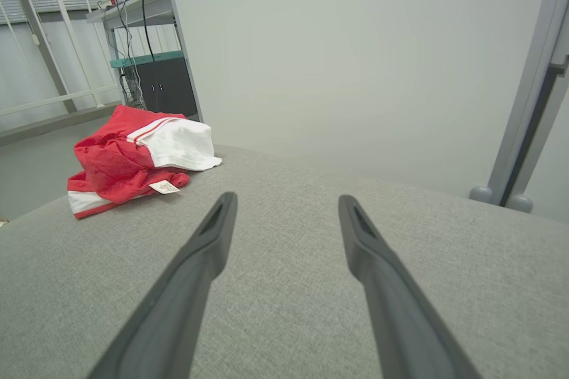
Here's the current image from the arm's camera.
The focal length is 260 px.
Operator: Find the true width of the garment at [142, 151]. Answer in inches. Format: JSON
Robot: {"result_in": 7.8}
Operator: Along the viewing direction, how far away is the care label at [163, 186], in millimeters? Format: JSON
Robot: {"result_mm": 341}
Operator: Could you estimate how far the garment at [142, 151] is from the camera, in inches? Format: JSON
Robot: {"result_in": 13.2}
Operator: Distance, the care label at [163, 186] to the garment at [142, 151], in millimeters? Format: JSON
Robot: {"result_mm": 52}
